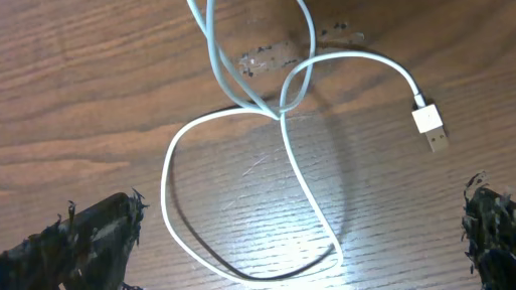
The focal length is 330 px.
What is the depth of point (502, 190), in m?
0.188
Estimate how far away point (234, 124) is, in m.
0.214
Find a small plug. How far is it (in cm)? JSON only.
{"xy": [426, 117], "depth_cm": 18.9}
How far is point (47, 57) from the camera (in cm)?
23.5
